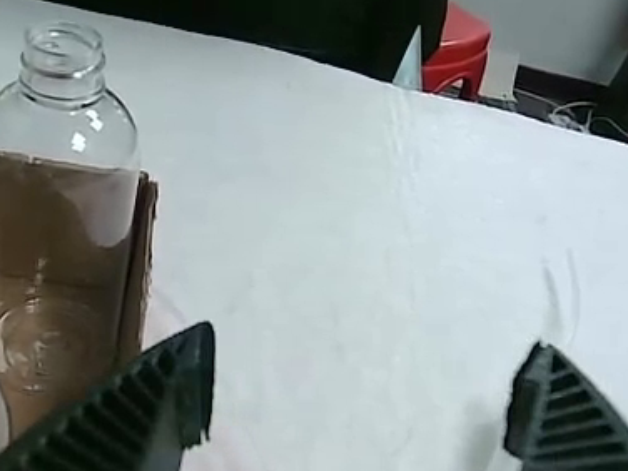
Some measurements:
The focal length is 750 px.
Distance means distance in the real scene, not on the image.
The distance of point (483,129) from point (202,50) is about one hundred fifty-nine millimetres.
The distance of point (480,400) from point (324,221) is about one hundred one millimetres.
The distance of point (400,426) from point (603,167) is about two hundred thirty-three millimetres.
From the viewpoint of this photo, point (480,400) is two hundred seventy-two millimetres away.
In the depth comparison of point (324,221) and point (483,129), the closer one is point (324,221).
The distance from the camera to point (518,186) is three hundred eighty-five millimetres.
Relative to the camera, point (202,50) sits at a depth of four hundred seven millimetres.
